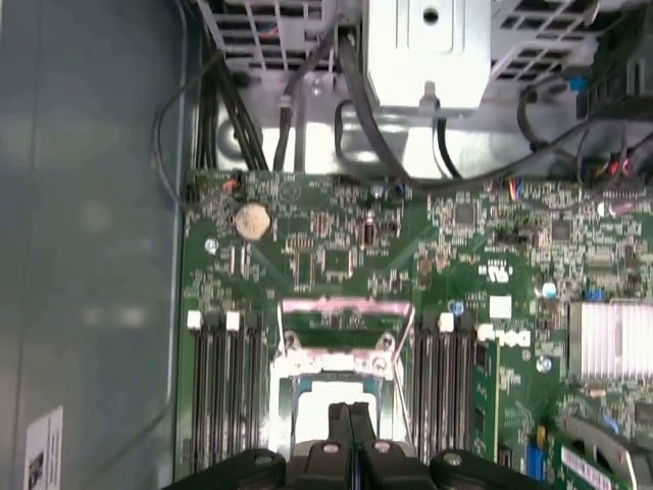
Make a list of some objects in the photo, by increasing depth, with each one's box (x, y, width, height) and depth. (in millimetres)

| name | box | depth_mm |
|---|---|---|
| gray metal computer case | [0, 0, 597, 490] | 141 |
| black cable | [334, 38, 262, 154] | 168 |
| black cable | [273, 13, 70, 159] | 210 |
| green motherboard | [175, 170, 478, 319] | 219 |
| black cable | [153, 52, 69, 159] | 223 |
| black cable | [516, 69, 71, 96] | 227 |
| silver heatsink | [568, 302, 85, 78] | 228 |
| black cable | [575, 130, 16, 56] | 231 |
| black cable | [629, 132, 24, 43] | 233 |
| black cable | [194, 84, 12, 84] | 245 |
| black cable | [215, 57, 53, 113] | 247 |
| black cable | [432, 118, 30, 61] | 249 |
| black cable | [200, 71, 17, 97] | 249 |

